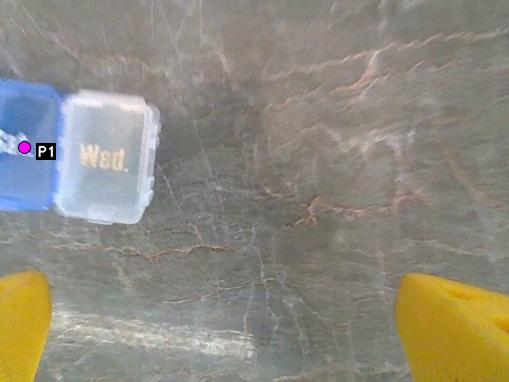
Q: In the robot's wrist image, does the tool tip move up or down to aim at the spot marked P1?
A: Go up.
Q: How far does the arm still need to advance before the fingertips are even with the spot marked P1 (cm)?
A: Close to 4.2 cm.
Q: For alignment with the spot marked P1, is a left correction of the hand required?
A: Yes
